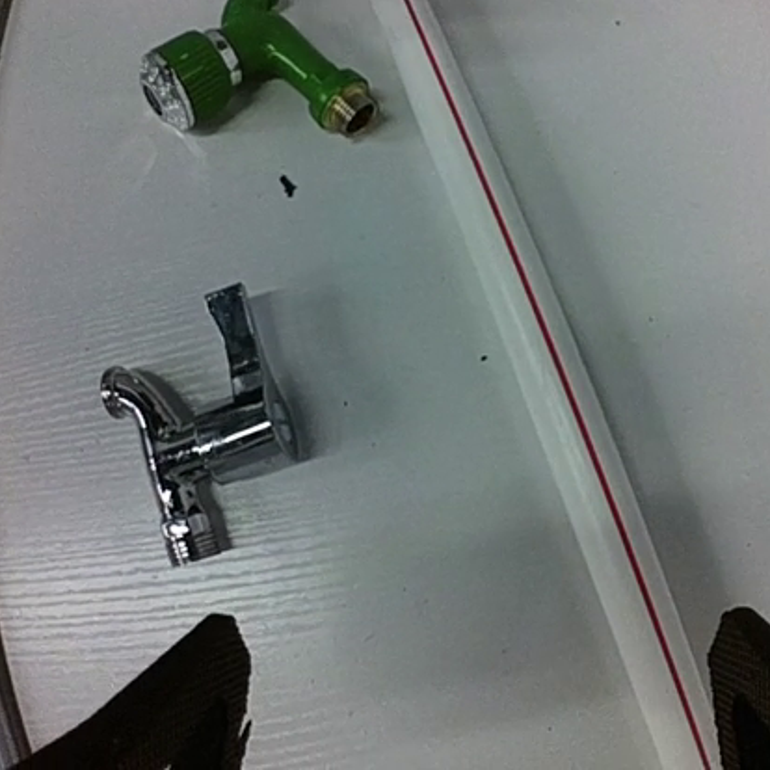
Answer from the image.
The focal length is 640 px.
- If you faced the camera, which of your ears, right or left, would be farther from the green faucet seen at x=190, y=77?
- Left.
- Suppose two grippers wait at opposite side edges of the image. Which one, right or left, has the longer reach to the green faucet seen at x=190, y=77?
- Right.
